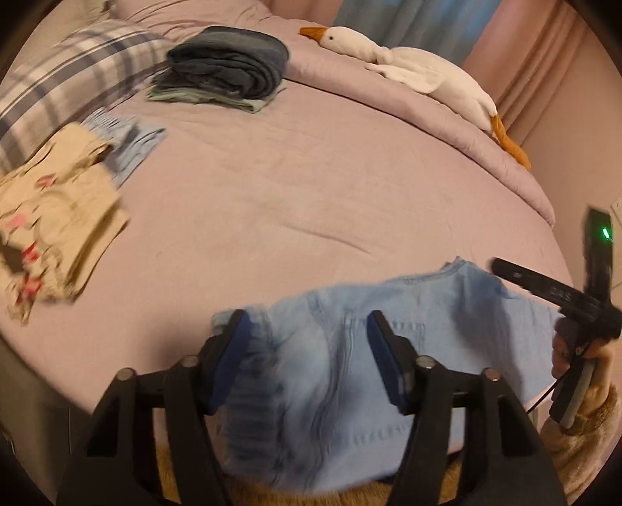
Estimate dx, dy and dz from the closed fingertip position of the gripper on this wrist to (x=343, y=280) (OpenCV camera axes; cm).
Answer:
(2.9, -1.1, 8.6)

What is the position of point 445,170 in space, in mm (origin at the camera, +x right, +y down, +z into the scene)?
(294, -184, 442)

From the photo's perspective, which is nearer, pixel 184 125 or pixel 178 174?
pixel 178 174

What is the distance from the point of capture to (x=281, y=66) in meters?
0.348

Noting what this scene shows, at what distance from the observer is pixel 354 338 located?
162 millimetres

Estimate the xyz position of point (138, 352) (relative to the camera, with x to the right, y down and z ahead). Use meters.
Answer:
(-0.128, 0.072, 0.130)

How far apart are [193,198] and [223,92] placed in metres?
0.223

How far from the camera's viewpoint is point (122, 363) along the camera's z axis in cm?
12.0

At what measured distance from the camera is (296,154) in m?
0.301

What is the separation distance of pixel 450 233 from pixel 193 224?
0.338m

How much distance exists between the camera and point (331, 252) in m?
0.229

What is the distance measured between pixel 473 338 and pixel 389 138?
0.396 metres

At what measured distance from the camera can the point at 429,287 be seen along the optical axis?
0.227 m

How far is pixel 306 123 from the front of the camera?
36.2cm

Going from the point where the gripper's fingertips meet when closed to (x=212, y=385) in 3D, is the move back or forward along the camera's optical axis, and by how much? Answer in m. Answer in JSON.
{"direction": "back", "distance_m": 0.067}

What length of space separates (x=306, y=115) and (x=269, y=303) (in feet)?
1.158

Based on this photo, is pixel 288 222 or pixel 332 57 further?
pixel 332 57

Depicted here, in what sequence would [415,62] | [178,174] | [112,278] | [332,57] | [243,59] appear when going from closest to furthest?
[112,278] → [178,174] → [243,59] → [332,57] → [415,62]

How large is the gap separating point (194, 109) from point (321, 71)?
32.4 cm

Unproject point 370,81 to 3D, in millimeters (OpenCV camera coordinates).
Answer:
(146, -431, 469)

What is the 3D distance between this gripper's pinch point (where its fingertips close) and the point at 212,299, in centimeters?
8.7

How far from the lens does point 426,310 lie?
0.699 feet

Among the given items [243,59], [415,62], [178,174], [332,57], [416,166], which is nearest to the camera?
[178,174]

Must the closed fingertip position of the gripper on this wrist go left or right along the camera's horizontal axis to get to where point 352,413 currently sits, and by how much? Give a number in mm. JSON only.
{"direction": "right", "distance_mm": 29}

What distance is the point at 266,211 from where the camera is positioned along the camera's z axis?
0.234 m

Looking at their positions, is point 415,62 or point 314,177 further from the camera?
point 415,62

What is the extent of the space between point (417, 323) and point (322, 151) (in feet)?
0.848
